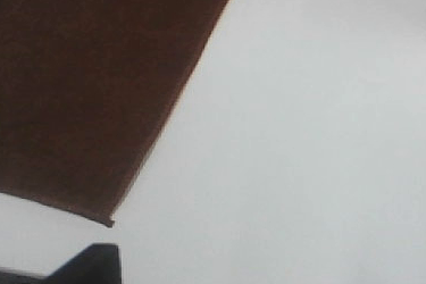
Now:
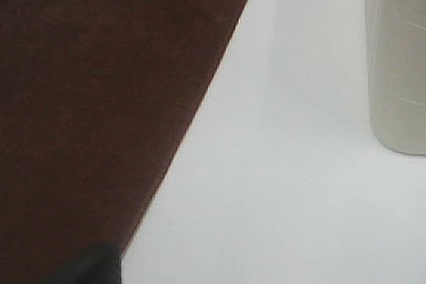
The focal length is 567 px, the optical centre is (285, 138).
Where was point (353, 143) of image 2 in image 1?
[411, 36]
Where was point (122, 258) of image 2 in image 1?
[149, 152]
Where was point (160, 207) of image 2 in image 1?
[191, 99]
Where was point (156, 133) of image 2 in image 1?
[188, 12]
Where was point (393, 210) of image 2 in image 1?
out of view
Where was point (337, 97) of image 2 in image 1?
out of view
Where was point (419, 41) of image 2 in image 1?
out of view
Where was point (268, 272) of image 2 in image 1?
[303, 179]
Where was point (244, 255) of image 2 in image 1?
[279, 158]
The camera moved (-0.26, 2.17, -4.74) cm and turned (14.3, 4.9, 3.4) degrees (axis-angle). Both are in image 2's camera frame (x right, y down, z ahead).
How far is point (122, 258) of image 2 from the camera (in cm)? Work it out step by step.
In image 1: (149, 152)
Lens distortion: small
Without the rotation = (149, 152) rotated by (-14.3, -4.9, -3.4) degrees = (95, 310)
Disparity in y = 310 - 258 = 52 px
Pixels from centre = 310 - 138 = 172 px
Depth = (focal length * move down - pixels from centre * move ahead) / disparity = (567 * 2.17 - 172 * (-4.74)) / 52 = (1230.39 - (-815.28)) / 52 = 2045.67 / 52 = 39.3 cm
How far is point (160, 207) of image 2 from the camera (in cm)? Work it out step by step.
In image 1: (191, 99)
Lens distortion: small
Without the rotation = (191, 99) rotated by (-14.3, -4.9, -3.4) degrees = (140, 250)
Disparity in y = 250 - 207 = 43 px
Pixels from centre = 250 - 138 = 112 px
Depth = (focal length * move down - pixels from centre * move ahead) / disparity = (567 * 2.17 - 112 * (-4.74)) / 43 = (1230.39 - (-530.88)) / 43 = 1761.27 / 43 = 41.0 cm
